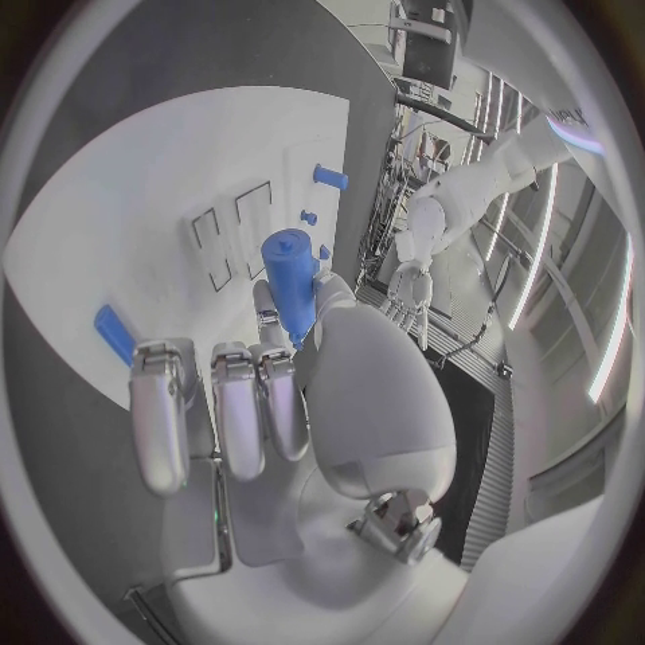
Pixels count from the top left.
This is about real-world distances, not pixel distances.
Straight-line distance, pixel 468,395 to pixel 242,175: one hundred fifty-eight centimetres.
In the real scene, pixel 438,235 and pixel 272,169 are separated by thirty-one centimetres, point to point.
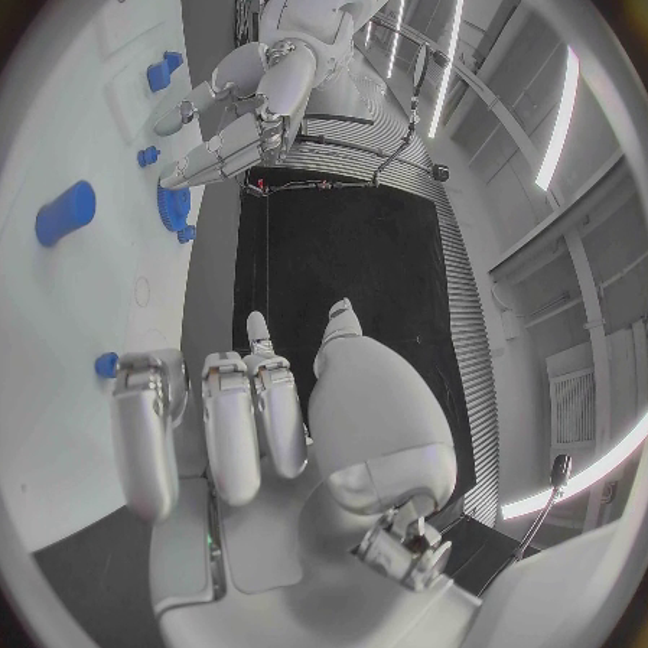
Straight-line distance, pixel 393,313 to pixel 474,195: two hundred three centimetres.
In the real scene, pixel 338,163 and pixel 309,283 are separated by sixty-nine centimetres, point to point.
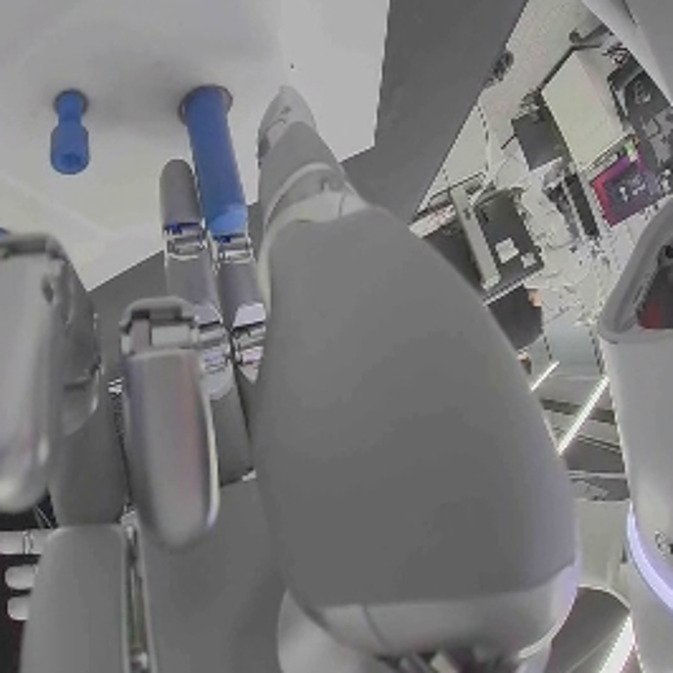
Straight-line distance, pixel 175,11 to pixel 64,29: three centimetres.
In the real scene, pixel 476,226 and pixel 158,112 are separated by one hundred thirty-six centimetres, point to point.
